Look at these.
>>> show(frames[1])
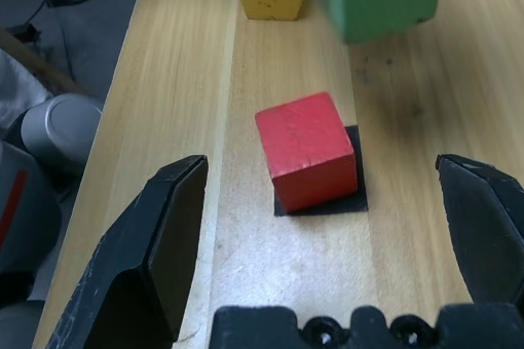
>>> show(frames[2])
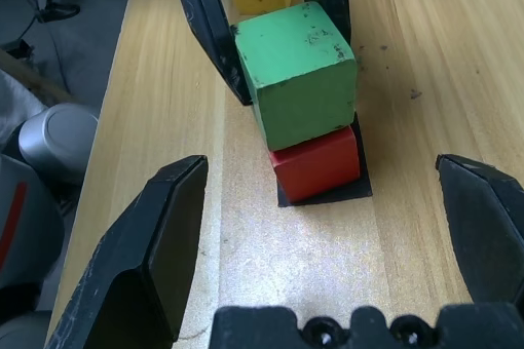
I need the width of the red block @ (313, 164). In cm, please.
about 4.0cm
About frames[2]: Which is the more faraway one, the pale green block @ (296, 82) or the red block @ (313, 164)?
the red block
